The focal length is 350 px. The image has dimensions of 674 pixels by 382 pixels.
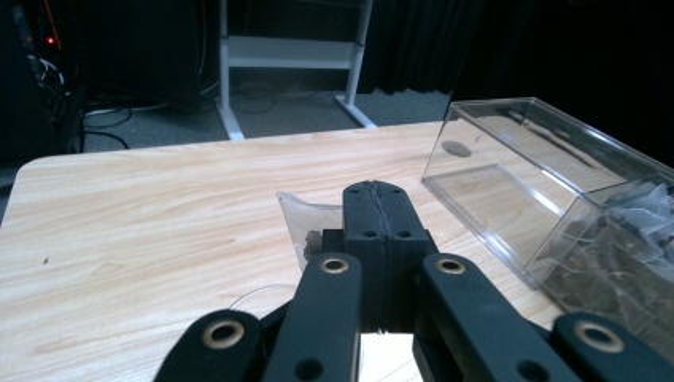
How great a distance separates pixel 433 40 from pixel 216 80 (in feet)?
4.62

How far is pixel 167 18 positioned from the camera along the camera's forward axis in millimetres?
1274

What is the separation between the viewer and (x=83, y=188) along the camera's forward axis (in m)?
0.34

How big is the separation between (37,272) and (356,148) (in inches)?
14.53

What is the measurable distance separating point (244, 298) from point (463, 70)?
1.43 meters

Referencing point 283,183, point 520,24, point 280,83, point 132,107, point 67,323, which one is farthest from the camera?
point 280,83

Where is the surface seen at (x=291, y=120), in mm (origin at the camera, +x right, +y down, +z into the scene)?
(-240, -375, 1821)

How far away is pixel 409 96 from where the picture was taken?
2440mm

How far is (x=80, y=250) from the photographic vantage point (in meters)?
0.29

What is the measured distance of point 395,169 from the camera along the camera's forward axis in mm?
469

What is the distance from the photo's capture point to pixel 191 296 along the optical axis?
10.67 inches

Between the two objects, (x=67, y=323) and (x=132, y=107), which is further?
(x=132, y=107)

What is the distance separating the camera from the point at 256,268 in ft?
0.99

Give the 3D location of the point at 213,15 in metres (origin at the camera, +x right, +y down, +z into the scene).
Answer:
(-0.560, -0.799, 1.555)

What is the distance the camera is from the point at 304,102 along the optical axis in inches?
79.69

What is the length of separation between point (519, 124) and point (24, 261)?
0.56 metres

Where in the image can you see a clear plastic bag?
[312, 218]

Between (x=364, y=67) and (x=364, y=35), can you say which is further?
(x=364, y=67)
